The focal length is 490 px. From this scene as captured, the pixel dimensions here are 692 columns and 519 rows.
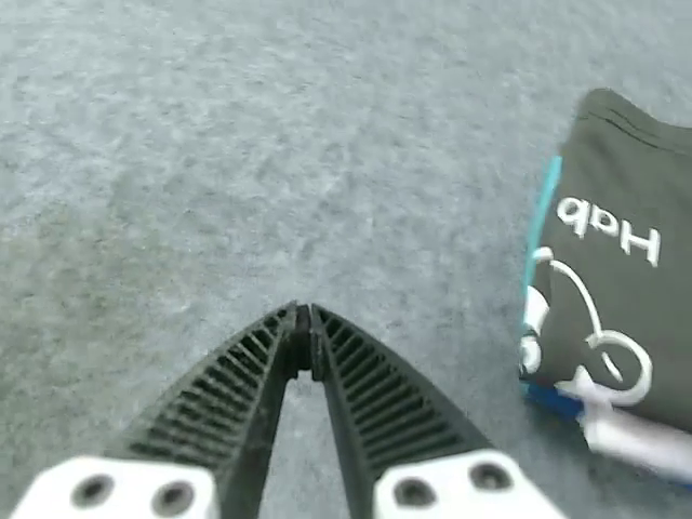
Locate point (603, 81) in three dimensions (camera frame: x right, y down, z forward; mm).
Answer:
(189, -123, 353)

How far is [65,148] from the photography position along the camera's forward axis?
0.278m

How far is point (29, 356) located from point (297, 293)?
0.423ft

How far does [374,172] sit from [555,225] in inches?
4.18

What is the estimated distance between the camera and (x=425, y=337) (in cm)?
25.7

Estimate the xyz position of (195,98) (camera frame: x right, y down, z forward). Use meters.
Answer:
(-0.089, -0.095, 0.303)

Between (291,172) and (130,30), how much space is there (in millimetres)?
148

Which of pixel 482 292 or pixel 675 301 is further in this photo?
pixel 482 292

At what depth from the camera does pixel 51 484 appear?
73 mm

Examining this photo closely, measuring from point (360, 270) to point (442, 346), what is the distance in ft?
0.193

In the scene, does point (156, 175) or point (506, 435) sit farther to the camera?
point (156, 175)

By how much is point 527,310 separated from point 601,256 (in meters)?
0.042

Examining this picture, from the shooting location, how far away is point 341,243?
0.273 meters

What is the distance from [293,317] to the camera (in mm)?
130

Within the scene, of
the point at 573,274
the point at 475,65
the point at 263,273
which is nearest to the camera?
the point at 573,274

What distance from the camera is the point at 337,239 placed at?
0.274 metres

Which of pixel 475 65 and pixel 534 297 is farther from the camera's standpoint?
pixel 475 65

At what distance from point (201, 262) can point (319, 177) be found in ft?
0.276

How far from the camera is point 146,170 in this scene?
27.8cm

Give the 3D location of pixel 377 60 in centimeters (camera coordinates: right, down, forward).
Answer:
(2.6, -13.2, 33.6)

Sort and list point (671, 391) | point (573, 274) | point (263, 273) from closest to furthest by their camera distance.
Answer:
point (671, 391)
point (573, 274)
point (263, 273)

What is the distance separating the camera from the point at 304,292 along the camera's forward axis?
0.849 feet

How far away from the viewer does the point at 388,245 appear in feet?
0.908
